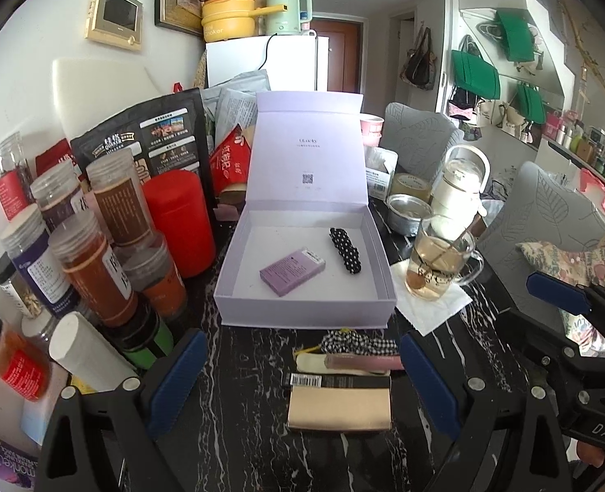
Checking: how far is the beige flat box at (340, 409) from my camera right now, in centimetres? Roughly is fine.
~20cm

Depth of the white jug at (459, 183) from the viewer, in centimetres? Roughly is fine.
~39cm

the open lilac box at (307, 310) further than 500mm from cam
no

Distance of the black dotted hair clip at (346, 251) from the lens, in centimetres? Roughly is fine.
~39cm

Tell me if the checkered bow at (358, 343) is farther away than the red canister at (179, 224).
no

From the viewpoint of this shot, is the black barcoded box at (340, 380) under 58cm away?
yes

